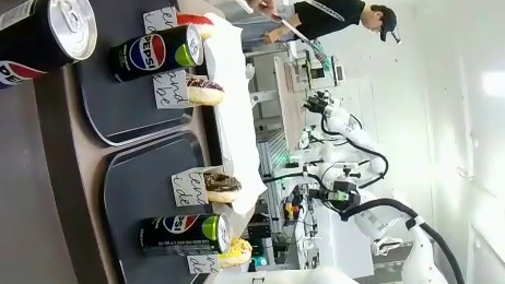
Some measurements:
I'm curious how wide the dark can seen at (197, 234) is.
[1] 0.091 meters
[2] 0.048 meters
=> [2]
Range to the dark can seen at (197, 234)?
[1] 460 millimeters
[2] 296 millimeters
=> [1]
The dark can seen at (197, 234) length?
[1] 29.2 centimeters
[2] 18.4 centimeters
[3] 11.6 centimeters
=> [3]
